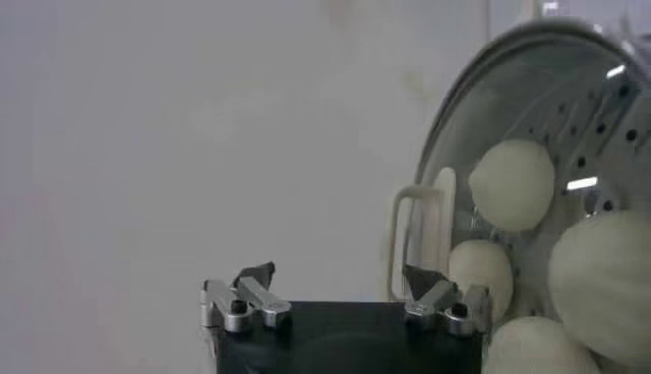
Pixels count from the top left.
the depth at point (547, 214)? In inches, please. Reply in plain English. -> 10.9 inches, roughly.
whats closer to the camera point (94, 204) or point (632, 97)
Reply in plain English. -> Point (632, 97) is nearer the lens.
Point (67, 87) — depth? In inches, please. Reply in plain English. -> Close to 24.1 inches.
